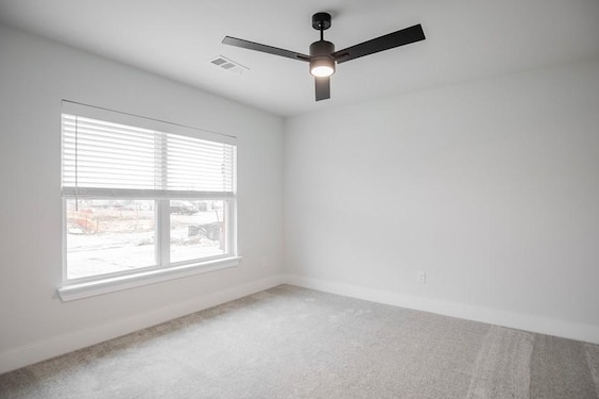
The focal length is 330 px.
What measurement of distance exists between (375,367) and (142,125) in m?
2.95

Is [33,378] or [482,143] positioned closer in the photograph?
[33,378]

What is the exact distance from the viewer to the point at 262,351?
2639 millimetres

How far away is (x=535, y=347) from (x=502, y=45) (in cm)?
252

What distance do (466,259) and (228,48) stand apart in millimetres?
3090

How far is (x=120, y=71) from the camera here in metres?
2.99

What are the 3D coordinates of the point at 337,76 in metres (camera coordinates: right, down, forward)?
(0.38, -1.25, 3.32)

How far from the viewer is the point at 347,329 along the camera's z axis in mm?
3118

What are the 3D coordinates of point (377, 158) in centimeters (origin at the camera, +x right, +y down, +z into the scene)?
(97, -51, 404)

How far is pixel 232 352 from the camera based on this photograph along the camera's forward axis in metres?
2.62

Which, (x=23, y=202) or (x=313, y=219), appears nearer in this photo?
(x=23, y=202)

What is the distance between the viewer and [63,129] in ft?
8.72

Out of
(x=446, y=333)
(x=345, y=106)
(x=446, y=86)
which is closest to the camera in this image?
(x=446, y=333)

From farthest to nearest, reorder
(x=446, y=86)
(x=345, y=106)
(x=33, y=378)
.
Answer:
(x=345, y=106)
(x=446, y=86)
(x=33, y=378)

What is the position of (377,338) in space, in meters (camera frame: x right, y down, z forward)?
(0.70, 1.25, 2.90)

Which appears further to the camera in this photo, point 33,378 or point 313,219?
point 313,219

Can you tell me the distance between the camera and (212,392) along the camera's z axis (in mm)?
2079

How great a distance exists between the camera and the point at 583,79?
114 inches

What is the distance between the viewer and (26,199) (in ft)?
8.01

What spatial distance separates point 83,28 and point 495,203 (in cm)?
388

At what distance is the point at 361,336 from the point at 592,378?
1.63 meters

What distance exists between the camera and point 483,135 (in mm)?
3344

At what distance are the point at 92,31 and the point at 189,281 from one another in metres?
2.43
